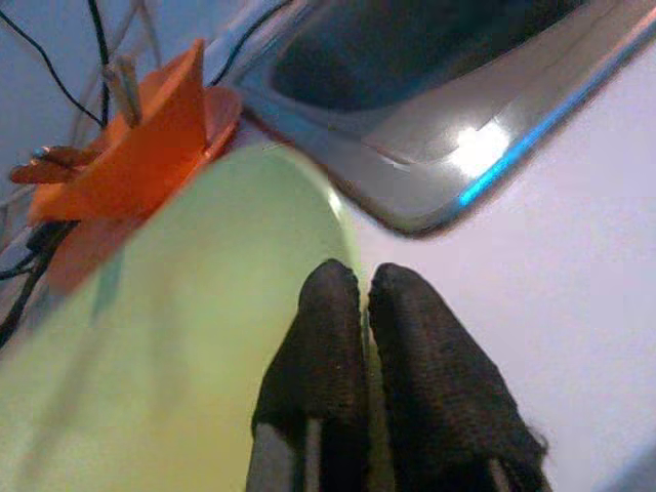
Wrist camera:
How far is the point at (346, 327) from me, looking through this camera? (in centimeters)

7.1 cm

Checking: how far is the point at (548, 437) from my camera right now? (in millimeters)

85 mm

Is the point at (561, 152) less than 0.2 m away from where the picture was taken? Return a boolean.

true

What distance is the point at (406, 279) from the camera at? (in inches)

3.5 in

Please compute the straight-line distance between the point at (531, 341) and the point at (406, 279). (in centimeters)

3.7 cm

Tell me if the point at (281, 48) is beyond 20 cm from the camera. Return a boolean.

true

